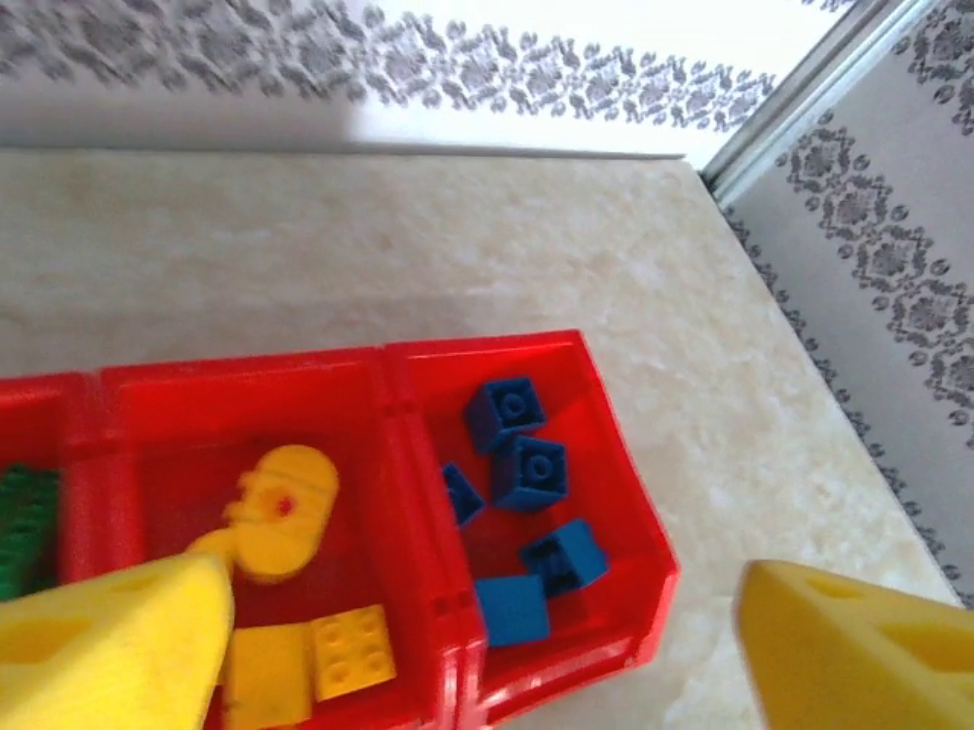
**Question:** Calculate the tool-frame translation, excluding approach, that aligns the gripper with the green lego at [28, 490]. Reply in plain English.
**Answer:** It's 7.5 in left and 3.3 in down.

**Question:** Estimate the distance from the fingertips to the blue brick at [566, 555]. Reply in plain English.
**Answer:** Around 8.9 in, I'd say.

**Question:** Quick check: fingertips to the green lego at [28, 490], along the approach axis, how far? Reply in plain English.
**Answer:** That'd be 5.2 in.

